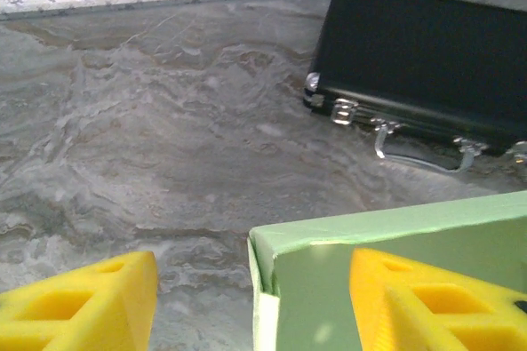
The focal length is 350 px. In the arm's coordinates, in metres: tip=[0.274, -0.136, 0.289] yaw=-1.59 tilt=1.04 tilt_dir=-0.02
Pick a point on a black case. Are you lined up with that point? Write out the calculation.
Black case: at (429, 67)
Spot straight below the gripper: (252, 289)
Gap right in the picture ≈ 0.208 m
Gap up in the picture ≈ 0.273 m
Picture right, in the arm's axes = (cos(yaw), sin(yaw)) = (cos(-1.59), sin(-1.59)) = (-0.019, -1.000)
Picture up, in the arm's axes = (-sin(yaw), cos(yaw)) = (1.000, -0.019)
Move = gap right × picture right + gap up × picture up = 0.208 × (-0.019, -1.000) + 0.273 × (1.000, -0.019) = (0.269, -0.213) m
Goal = tip + move = (0.274, -0.136) + (0.269, -0.213) = (0.543, -0.349) m
Distance to move = √(0.269² + (-0.213)²) = 0.343 m
Lined up (within 0.02 m)? 0.343 ≥ 0.02, so no
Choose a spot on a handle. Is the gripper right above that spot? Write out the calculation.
Handle: at (470, 148)
Spot straight below the gripper: (252, 289)
Gap right in the picture ≈ 0.243 m
Gap up in the picture ≈ 0.183 m
Picture right, in the arm's axes = (cos(yaw), sin(yaw)) = (cos(-1.59), sin(-1.59)) = (-0.019, -1.000)
Picture up, in the arm's axes = (-sin(yaw), cos(yaw)) = (1.000, -0.019)
Move = gap right × picture right + gap up × picture up = 0.243 × (-0.019, -1.000) + 0.183 × (1.000, -0.019) = (0.178, -0.246) m
Goal = tip + move = (0.274, -0.136) + (0.178, -0.246) = (0.452, -0.382) m
Distance to move = √(0.178² + (-0.246)²) = 0.304 m
Lined up (within 0.02 m)? 0.304 ≥ 0.02, so no
